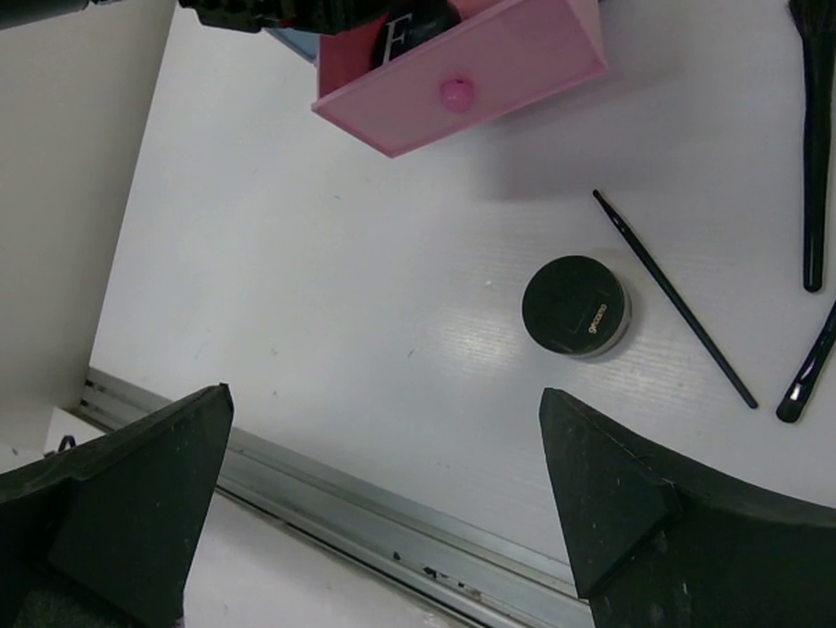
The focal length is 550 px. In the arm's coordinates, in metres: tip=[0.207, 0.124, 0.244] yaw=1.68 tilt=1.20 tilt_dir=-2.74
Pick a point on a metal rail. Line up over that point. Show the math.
Metal rail: pixel (406, 521)
Going straight down, the gripper lands at: (629, 430)
Gap right in the picture ~ -0.173 m
Gap up in the picture ~ -0.064 m
Picture right, in the arm's axes = (cos(yaw), sin(yaw)) = (cos(1.68), sin(1.68)) = (-0.109, 0.994)
Picture up, in the arm's axes = (-sin(yaw), cos(yaw)) = (-0.994, -0.109)
Move = gap right * picture right + gap up * picture up = -0.173 * (-0.109, 0.994) + (-0.064) * (-0.994, -0.109) = (0.082, -0.165) m
New position = tip + move = (0.207, 0.124) + (0.082, -0.165) = (0.289, -0.041) m
Distance to move = sqrt(0.082**2 + (-0.165)**2) = 0.184 m
Lined up before the move (within 0.02 m)? 0.184 >= 0.02, so no
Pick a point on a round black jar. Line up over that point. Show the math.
Round black jar: pixel (577, 307)
Going straight down, the gripper lands at: (629, 430)
Gap right in the picture ~ -0.016 m
Gap up in the picture ~ 0.073 m
Picture right, in the arm's axes = (cos(yaw), sin(yaw)) = (cos(1.68), sin(1.68)) = (-0.109, 0.994)
Picture up, in the arm's axes = (-sin(yaw), cos(yaw)) = (-0.994, -0.109)
Move = gap right * picture right + gap up * picture up = -0.016 * (-0.109, 0.994) + 0.073 * (-0.994, -0.109) = (-0.071, -0.024) m
New position = tip + move = (0.207, 0.124) + (-0.071, -0.024) = (0.136, 0.100) m
Distance to move = sqrt((-0.071)**2 + (-0.024)**2) = 0.075 m
Lined up before the move (within 0.02 m)? 0.075 >= 0.02, so no
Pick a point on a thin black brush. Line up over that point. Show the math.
Thin black brush: pixel (672, 298)
Going straight down, the gripper lands at: (629, 430)
Gap right in the picture ~ 0.033 m
Gap up in the picture ~ 0.077 m
Picture right, in the arm's axes = (cos(yaw), sin(yaw)) = (cos(1.68), sin(1.68)) = (-0.109, 0.994)
Picture up, in the arm's axes = (-sin(yaw), cos(yaw)) = (-0.994, -0.109)
Move = gap right * picture right + gap up * picture up = 0.033 * (-0.109, 0.994) + 0.077 * (-0.994, -0.109) = (-0.080, 0.024) m
New position = tip + move = (0.207, 0.124) + (-0.080, 0.024) = (0.127, 0.148) m
Distance to move = sqrt((-0.080)**2 + 0.024**2) = 0.084 m
Lined up before the move (within 0.02 m)? 0.084 >= 0.02, so no
